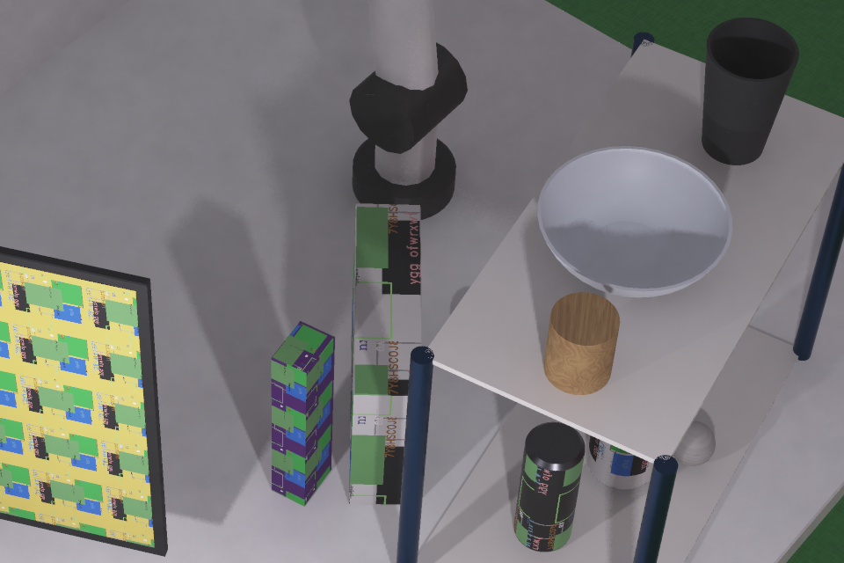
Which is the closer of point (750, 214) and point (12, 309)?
point (12, 309)

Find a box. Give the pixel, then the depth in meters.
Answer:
(382, 346), 2.033 meters

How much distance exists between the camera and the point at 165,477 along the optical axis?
2.134 m

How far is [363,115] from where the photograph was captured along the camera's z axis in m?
2.279

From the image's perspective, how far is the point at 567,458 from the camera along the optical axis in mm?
1997

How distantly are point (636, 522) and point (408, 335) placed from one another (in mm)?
283

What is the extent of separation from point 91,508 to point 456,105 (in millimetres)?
604

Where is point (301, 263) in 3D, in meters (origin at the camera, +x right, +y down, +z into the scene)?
(-0.122, -0.018, 2.313)

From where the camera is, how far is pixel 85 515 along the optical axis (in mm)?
1949

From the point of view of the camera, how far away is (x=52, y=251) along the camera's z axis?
7.572ft

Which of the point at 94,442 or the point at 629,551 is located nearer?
the point at 94,442

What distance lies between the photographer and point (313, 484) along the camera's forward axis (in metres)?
2.115

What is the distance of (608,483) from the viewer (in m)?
2.136

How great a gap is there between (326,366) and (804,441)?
1.619 feet

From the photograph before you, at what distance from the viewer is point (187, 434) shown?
7.112 ft

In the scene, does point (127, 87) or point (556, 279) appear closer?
point (556, 279)

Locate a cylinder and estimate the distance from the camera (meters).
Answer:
(581, 343), 1.768 meters

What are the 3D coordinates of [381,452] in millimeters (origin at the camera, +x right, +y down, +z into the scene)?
(-37, 154, 2062)

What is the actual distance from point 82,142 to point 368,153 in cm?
30.5
